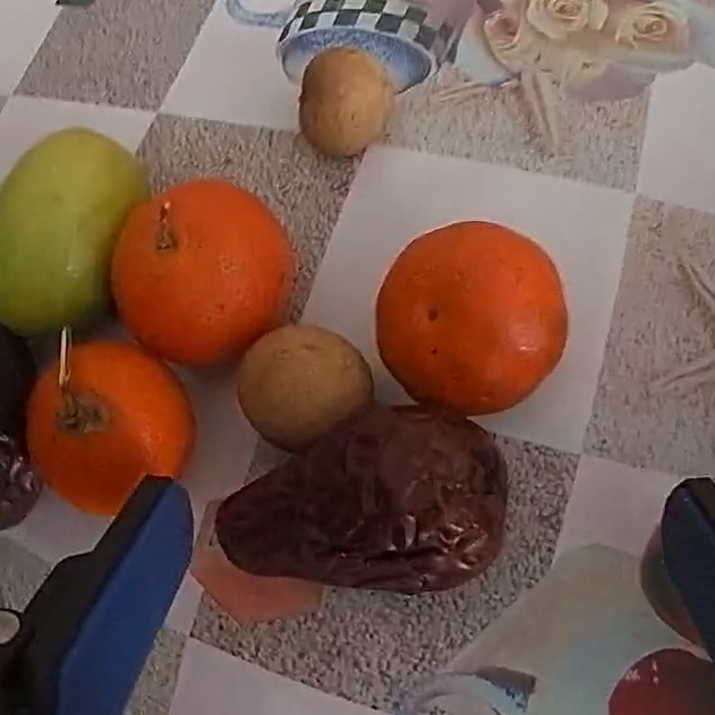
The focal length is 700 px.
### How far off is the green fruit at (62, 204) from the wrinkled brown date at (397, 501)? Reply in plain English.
Straight line: 9.5 centimeters.

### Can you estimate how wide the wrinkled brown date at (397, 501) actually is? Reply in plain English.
3.1 centimeters wide.

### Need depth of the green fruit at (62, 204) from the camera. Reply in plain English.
I'd estimate 13.6 centimeters.

